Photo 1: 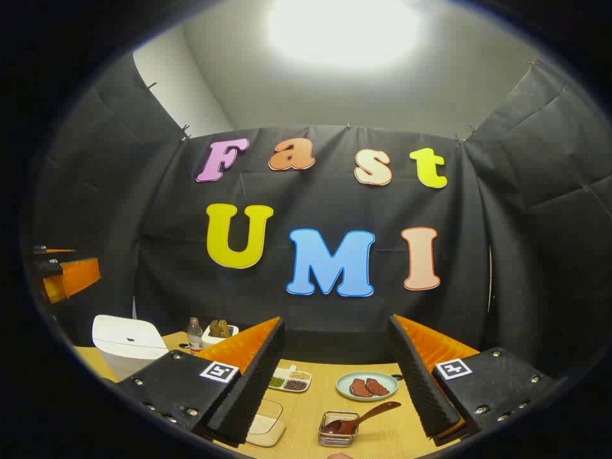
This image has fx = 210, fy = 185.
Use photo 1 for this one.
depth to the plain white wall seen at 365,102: 1.8 metres
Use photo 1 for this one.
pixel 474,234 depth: 0.7 metres
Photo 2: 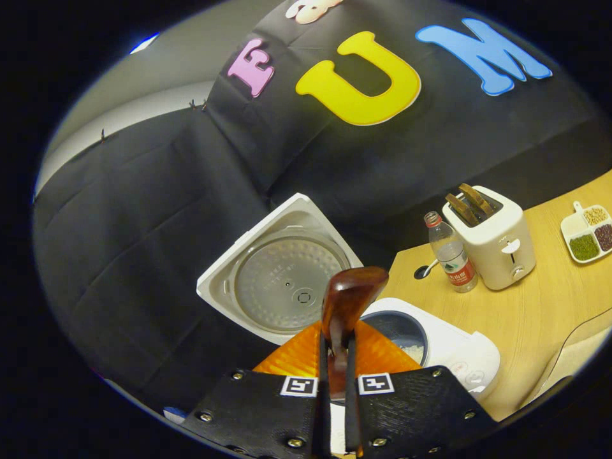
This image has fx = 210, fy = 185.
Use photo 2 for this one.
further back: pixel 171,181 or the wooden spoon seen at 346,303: pixel 171,181
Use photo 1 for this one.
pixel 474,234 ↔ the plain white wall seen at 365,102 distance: 1.9 metres
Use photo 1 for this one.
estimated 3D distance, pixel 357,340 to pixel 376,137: 1.2 metres
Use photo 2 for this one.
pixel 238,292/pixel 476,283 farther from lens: pixel 476,283
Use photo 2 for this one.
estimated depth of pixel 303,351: 0.1 metres
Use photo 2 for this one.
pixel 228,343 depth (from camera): 0.8 metres
